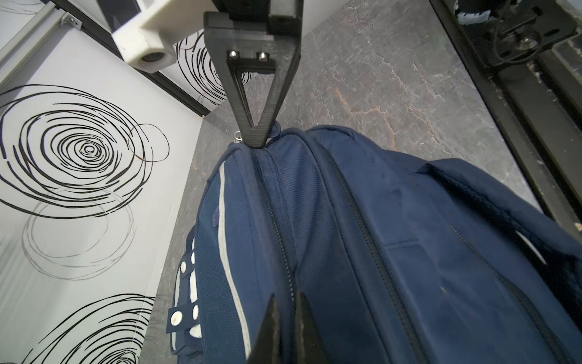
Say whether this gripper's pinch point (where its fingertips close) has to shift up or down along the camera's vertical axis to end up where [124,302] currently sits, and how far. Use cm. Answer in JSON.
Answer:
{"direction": "down", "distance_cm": 22.6}

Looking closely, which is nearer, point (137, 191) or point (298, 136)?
point (298, 136)

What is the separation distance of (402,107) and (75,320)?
0.755 meters

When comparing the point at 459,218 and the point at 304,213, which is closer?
the point at 304,213

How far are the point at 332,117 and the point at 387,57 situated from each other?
12.5cm

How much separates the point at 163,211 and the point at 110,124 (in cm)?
27.1

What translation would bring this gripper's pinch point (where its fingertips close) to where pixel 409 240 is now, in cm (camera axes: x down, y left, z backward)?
(-2.5, -6.2, -0.9)

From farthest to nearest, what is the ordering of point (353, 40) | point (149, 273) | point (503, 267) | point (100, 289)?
point (149, 273), point (100, 289), point (353, 40), point (503, 267)

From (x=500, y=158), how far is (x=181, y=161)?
785 mm

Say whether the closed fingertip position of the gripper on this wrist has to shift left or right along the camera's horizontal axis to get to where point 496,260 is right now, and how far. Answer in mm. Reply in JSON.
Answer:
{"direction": "right", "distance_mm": 143}

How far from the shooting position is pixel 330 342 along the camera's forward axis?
82 millimetres

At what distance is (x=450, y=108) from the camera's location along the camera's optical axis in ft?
0.822

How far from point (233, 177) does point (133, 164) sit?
633 mm

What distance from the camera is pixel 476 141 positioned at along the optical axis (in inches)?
8.77

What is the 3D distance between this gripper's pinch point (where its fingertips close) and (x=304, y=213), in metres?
0.042

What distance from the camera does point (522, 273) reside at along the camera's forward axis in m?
0.135

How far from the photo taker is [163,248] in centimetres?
60.7

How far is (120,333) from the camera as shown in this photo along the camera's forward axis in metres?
0.492

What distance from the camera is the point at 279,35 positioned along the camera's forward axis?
0.454 ft

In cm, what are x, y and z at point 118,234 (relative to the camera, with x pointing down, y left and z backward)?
(12.1, 45.0, -53.6)

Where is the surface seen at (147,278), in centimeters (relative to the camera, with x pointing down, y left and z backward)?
(23.9, 39.1, -55.9)

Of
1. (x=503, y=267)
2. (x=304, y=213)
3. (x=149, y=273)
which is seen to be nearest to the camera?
(x=304, y=213)

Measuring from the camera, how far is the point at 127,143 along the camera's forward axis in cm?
60.1

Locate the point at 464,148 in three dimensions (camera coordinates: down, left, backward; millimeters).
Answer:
(-38, -196, -227)

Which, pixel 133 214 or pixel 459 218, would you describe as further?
pixel 133 214

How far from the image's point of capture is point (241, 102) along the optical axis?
0.161m

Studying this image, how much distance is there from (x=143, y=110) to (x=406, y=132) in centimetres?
75.5
